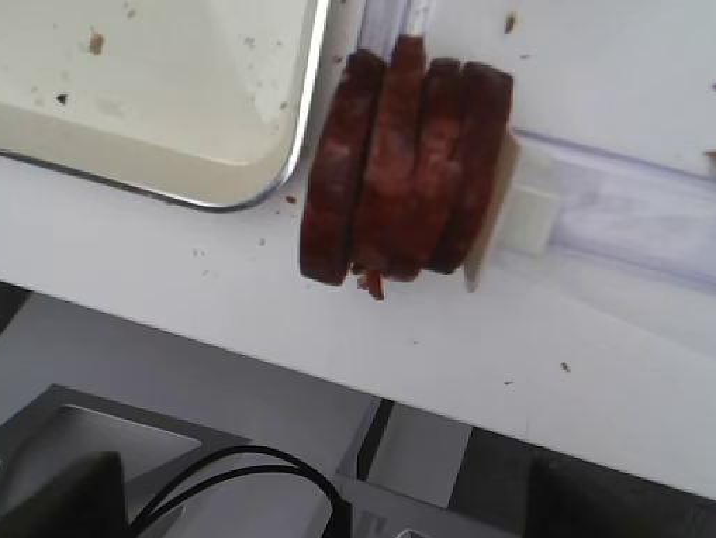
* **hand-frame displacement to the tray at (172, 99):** Left: 0.051 metres, up: 0.057 metres, forward: 0.144 metres
